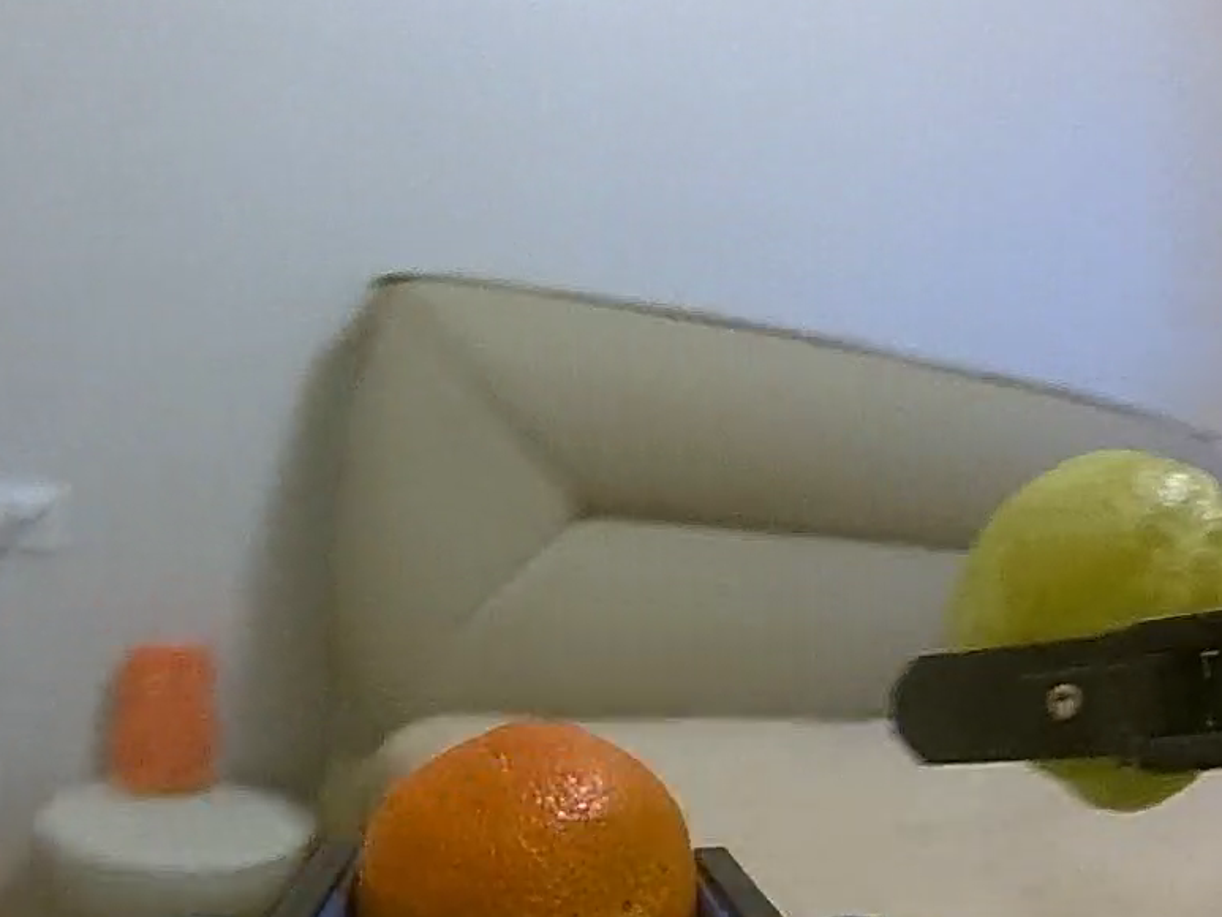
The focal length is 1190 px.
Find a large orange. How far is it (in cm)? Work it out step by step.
Location: (527, 883)
Edge pixels: (354, 901), (694, 901)
Apparent size = 694 - 354 = 340 px
True size ≈ 3.8 cm
Distance = focal length * true size / apparent size = 1190 * 3.8 / 340 = 13.3 cm
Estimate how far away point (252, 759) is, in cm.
164.8
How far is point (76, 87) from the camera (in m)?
1.422
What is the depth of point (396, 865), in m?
0.126
